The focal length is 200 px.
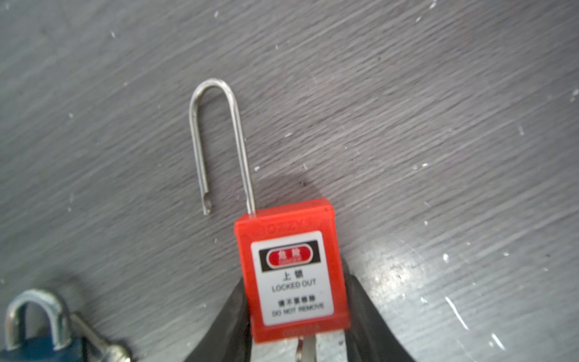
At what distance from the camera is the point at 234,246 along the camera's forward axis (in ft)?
0.330

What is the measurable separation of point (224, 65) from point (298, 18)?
0.041 metres

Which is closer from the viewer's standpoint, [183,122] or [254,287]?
[254,287]

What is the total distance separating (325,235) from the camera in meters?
0.077

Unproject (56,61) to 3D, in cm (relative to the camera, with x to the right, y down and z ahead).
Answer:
(-12.3, -5.3, 10.4)

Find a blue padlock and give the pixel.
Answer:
(41, 344)

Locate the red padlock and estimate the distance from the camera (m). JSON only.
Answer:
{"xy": [291, 250], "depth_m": 0.076}

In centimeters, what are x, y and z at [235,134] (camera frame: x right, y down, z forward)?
(-3.0, -1.7, 9.8)

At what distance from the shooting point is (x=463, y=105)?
9.1 cm

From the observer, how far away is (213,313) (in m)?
0.103

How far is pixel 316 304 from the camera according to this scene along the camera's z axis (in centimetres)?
7.7

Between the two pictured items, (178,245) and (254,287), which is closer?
(254,287)

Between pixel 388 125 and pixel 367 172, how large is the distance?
2.2 centimetres

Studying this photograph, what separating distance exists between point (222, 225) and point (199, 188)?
21 mm

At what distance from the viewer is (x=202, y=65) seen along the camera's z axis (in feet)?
0.325

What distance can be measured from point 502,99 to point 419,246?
2.84 inches

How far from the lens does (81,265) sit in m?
0.107

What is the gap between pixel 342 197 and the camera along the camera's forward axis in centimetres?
9.6
